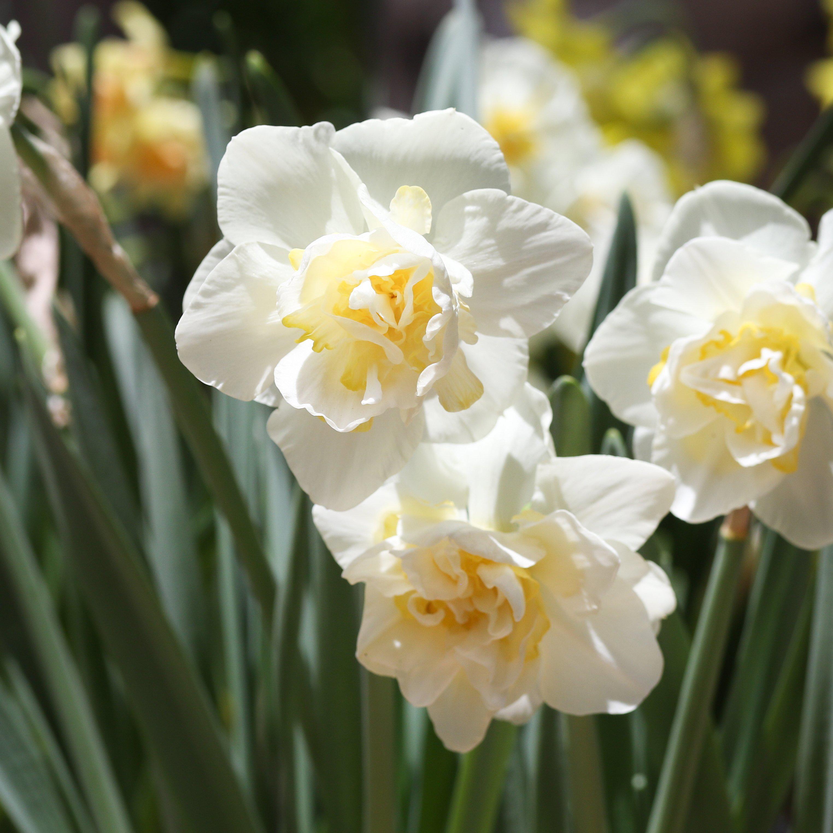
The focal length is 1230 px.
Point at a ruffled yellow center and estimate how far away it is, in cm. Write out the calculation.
Location: (366, 310)
Opposite edges: (296, 250), (416, 371)
Size in pixels = √((416 − 296)² + (371 − 250)²) = 170 px
Physical size ≈ 3.2 cm
Depth = focal length × physical size / size in pixels = 1230 × 3.2 / 170 = 23.2 cm
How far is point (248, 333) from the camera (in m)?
0.241
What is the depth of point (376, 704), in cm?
28.8
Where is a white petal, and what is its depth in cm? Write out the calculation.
Location: (424, 157)
Opposite edges: (332, 145), (506, 165)
Size in pixels = √((506 − 332)² + (165 − 145)²) = 175 px
Physical size ≈ 3.5 cm
Depth = focal length × physical size / size in pixels = 1230 × 3.5 / 175 = 24.6 cm
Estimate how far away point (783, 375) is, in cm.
25.3
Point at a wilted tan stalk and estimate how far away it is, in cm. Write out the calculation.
Location: (84, 217)
Opposite edges: (16, 124), (147, 309)
Size in pixels = √((147 − 16)² + (309 − 124)²) = 227 px
Physical size ≈ 5.0 cm
Depth = focal length × physical size / size in pixels = 1230 × 5.0 / 227 = 27.1 cm
